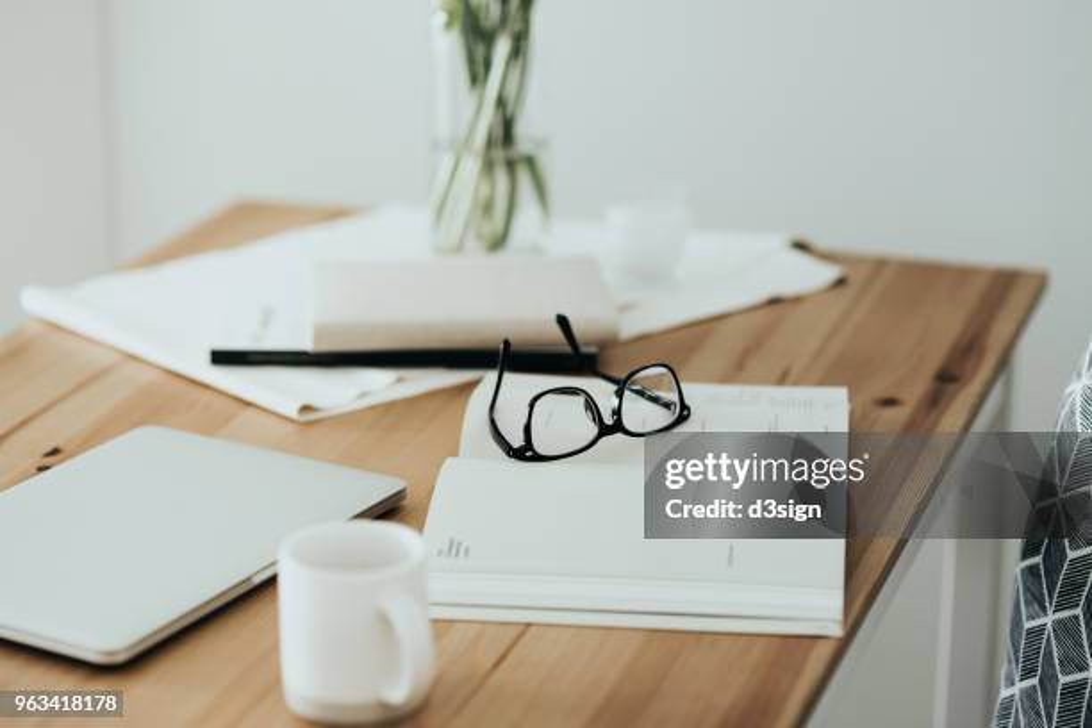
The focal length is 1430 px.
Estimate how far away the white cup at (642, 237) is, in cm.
144.8
